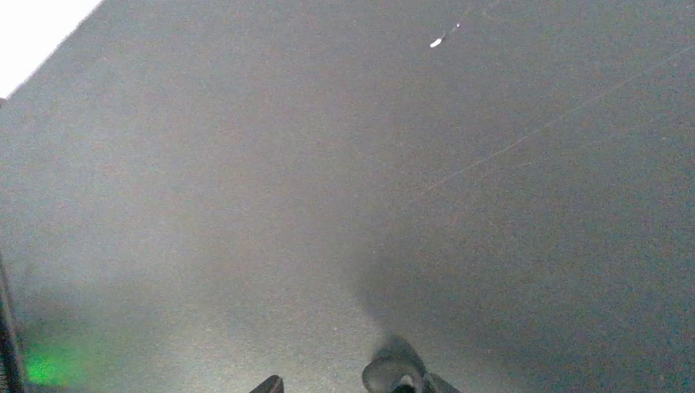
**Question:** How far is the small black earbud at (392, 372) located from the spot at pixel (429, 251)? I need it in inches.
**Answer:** 2.1 in

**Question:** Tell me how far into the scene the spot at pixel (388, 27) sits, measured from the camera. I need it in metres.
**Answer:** 0.197 m

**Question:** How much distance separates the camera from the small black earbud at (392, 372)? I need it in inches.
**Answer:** 5.7 in

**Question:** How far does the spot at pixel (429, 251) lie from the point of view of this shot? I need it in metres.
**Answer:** 0.156 m

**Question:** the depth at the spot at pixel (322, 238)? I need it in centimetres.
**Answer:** 17.5 cm

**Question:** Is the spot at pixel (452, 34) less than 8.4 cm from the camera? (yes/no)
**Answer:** no

